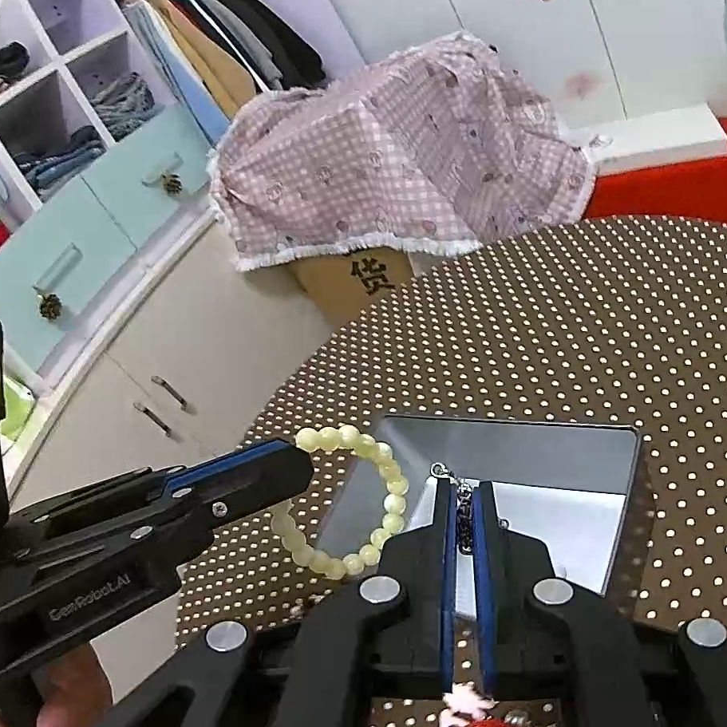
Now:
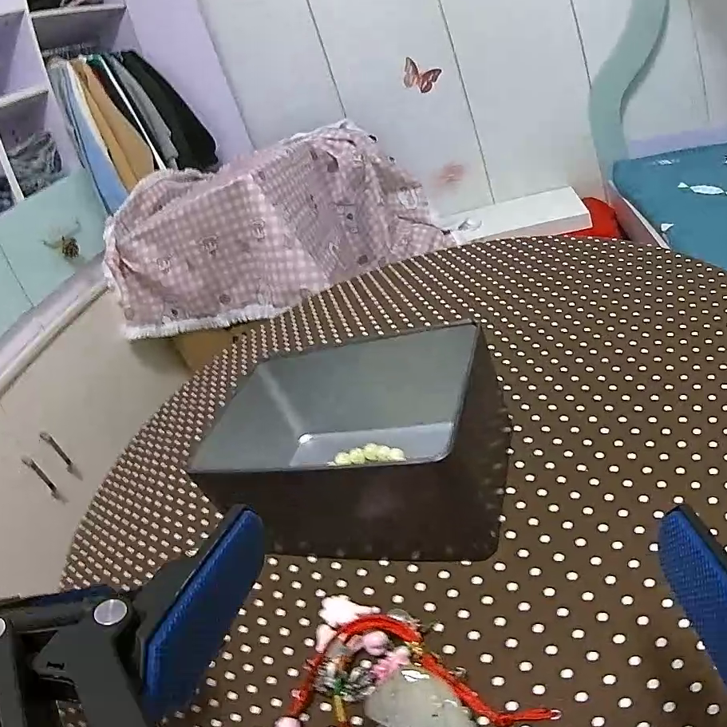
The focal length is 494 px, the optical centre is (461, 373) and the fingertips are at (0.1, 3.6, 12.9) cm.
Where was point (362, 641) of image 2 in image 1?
out of view
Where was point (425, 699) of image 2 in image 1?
out of view
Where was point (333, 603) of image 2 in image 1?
[458, 692]
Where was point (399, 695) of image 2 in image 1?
out of view
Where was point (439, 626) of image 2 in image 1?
out of view
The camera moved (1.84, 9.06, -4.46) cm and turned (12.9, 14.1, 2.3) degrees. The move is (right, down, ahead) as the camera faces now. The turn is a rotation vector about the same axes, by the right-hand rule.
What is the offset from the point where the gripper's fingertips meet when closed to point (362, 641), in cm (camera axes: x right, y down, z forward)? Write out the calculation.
Match in image 1: out of view, so can't triangulate
Depth by eye ≈ 18.5 cm
Right of the camera ≈ -4.2 cm
Down from the camera ≈ 11.4 cm
Offset = (right, down, depth) - fingertips = (-4.2, 11.4, 18.5) - (0.1, 3.6, 12.9) = (-4.3, 7.8, 5.6) cm
Is that point where the fingertips would close? no
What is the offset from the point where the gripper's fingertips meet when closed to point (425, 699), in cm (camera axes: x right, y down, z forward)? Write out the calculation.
Match in image 1: out of view, so can't triangulate
Depth by eye ≈ 15.4 cm
Right of the camera ≈ -1.3 cm
Down from the camera ≈ 12.1 cm
Offset = (right, down, depth) - fingertips = (-1.3, 12.1, 15.4) - (0.1, 3.6, 12.9) = (-1.4, 8.5, 2.5) cm
Is that point where the fingertips would close? no
